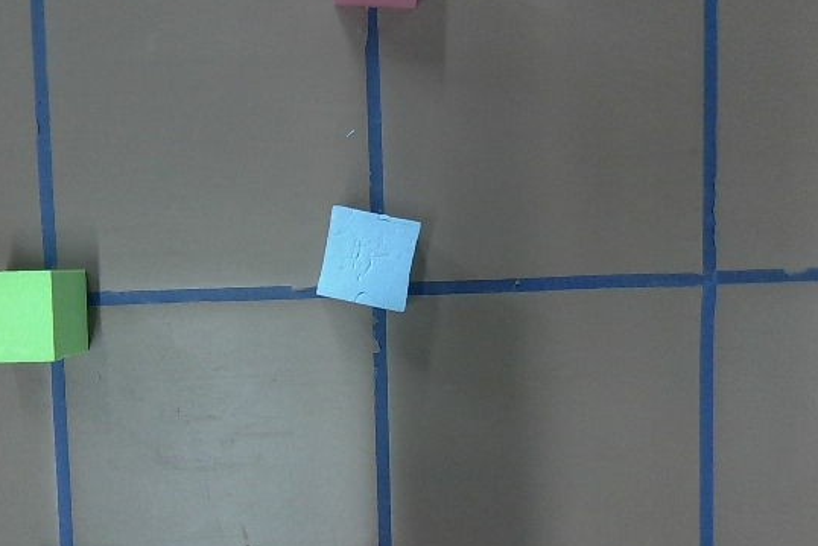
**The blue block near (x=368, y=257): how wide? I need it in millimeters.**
57

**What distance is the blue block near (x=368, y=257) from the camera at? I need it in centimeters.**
46.1

